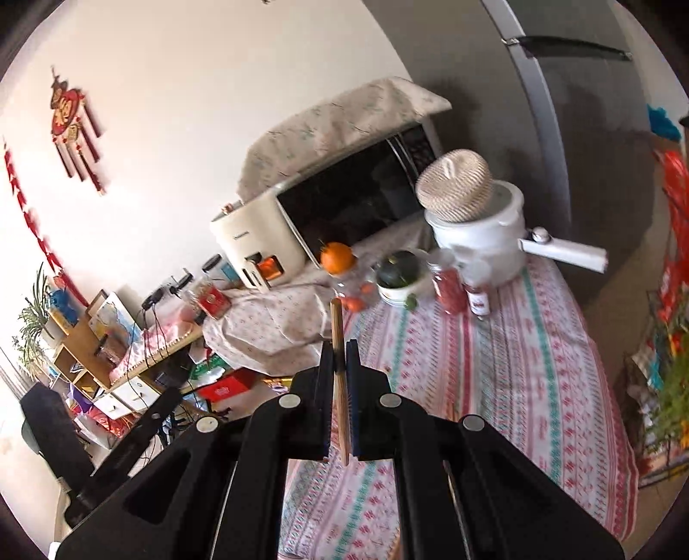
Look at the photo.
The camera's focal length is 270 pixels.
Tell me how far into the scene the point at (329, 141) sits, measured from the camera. 23.3in
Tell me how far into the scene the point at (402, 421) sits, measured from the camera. 2.7in
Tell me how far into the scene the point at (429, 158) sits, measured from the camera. 25.6in
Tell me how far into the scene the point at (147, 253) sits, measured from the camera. 39.4in
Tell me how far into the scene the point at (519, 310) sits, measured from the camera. 18.5in
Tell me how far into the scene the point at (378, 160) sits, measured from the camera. 25.5in
